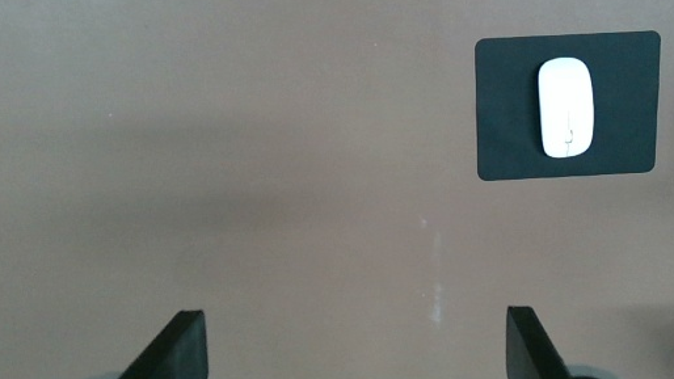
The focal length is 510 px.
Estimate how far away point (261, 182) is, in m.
0.582
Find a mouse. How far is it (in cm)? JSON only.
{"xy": [565, 92], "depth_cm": 55.4}
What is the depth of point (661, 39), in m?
0.559
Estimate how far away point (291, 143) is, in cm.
57.5
